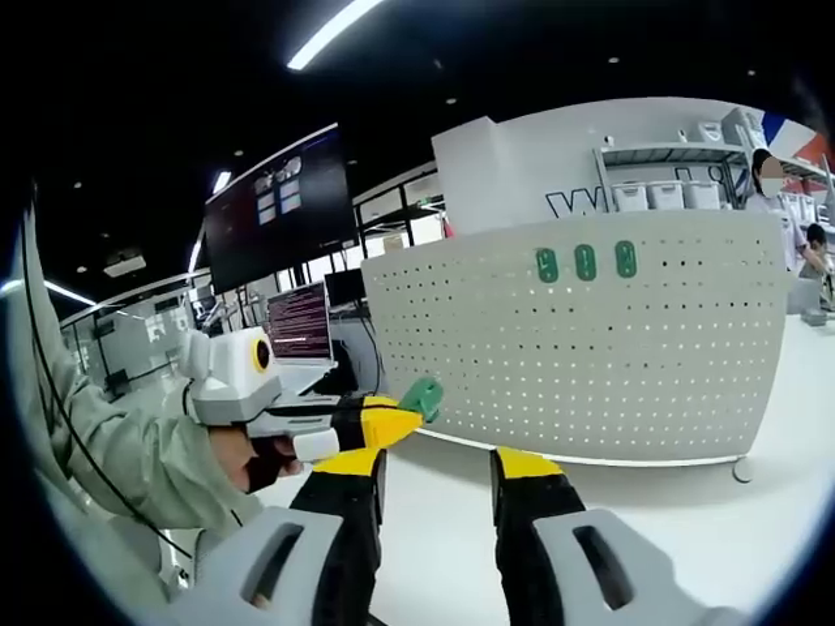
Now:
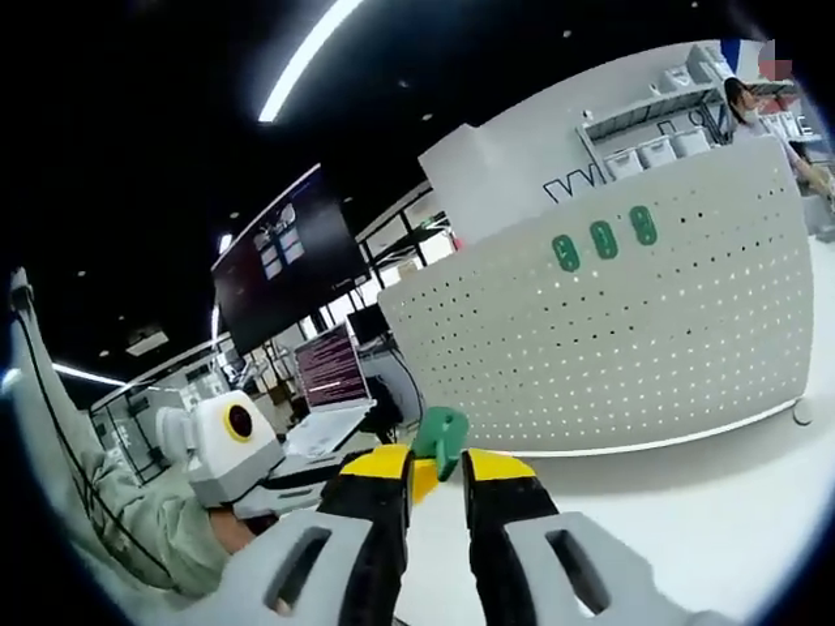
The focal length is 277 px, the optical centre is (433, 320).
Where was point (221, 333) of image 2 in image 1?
[198, 268]
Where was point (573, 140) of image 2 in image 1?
[588, 160]
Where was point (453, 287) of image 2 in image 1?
[434, 271]
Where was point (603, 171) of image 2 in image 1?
[608, 197]
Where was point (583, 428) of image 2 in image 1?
[528, 430]
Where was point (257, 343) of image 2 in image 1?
[233, 285]
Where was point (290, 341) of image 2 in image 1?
[263, 289]
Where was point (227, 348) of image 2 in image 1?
[201, 285]
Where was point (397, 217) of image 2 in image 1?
[396, 189]
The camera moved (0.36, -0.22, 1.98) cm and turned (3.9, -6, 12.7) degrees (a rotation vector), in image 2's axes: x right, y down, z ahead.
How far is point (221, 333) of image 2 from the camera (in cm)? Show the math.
Same point in image 1: (198, 268)
Lens distortion: too large to triangulate
Depth ≈ 383.0 cm
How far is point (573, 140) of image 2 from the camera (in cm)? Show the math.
Same point in image 1: (588, 160)
Lens distortion: too large to triangulate
Depth ≈ 198.3 cm
